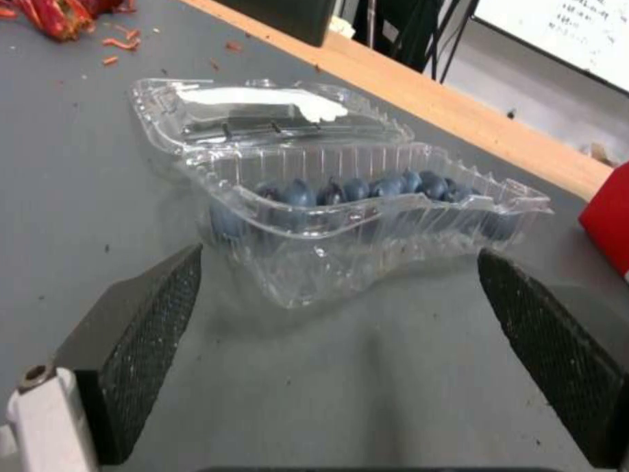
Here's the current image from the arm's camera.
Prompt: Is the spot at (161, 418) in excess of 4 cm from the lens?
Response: yep

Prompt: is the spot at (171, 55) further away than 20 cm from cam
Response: yep

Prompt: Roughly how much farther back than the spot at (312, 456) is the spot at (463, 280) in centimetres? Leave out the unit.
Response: 9.7

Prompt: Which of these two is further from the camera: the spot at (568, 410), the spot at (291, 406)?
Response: spot at (291, 406)

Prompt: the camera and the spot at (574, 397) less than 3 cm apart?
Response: nope

